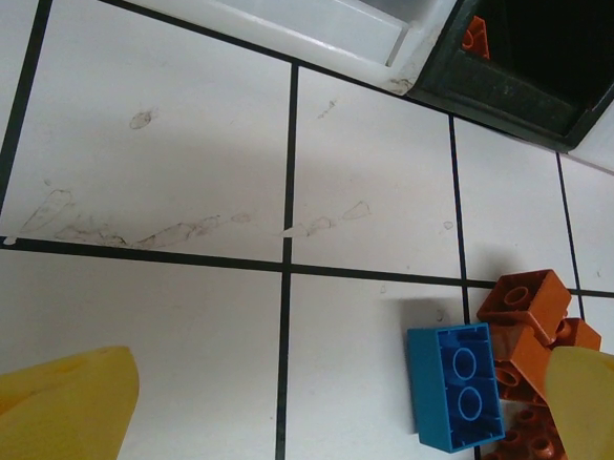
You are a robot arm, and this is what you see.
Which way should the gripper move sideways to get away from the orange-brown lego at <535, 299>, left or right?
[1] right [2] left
2
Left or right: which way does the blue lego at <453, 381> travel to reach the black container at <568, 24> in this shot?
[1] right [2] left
1
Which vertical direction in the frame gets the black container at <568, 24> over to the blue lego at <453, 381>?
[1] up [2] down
2
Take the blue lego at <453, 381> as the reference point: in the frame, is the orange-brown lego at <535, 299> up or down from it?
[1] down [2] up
2
